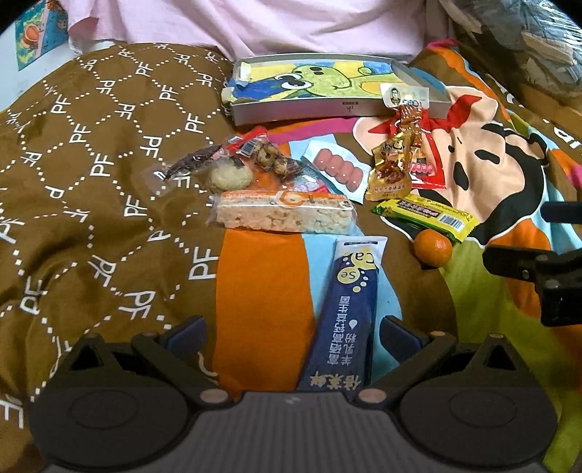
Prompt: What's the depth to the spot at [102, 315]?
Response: That's 14.9 centimeters.

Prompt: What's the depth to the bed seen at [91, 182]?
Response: That's 23.1 centimeters.

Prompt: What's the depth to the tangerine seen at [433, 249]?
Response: That's 21.0 centimeters.

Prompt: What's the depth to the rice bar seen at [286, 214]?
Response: That's 24.1 centimeters.

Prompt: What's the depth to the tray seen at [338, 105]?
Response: That's 33.4 centimeters.

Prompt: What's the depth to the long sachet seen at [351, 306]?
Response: That's 16.9 centimeters.

